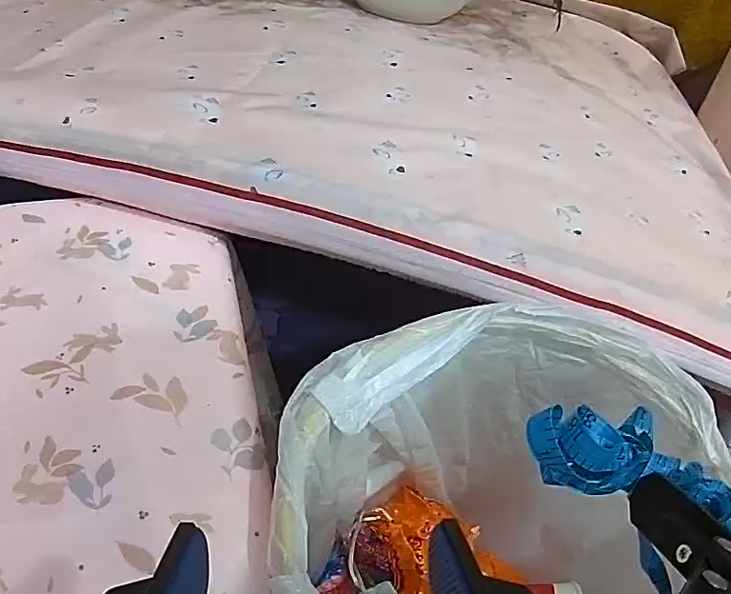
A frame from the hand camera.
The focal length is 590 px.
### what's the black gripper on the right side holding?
it's holding a bunched-up blue measuring tape.

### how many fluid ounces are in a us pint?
there are 16 fluid ounces in a us pint.

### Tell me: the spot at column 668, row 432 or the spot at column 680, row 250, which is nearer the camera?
spot at column 668, row 432

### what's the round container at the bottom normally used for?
collecting trash

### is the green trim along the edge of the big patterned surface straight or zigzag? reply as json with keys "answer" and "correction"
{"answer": "not zigzag, it's a smooth line", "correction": "the trim is dark red, not green"}

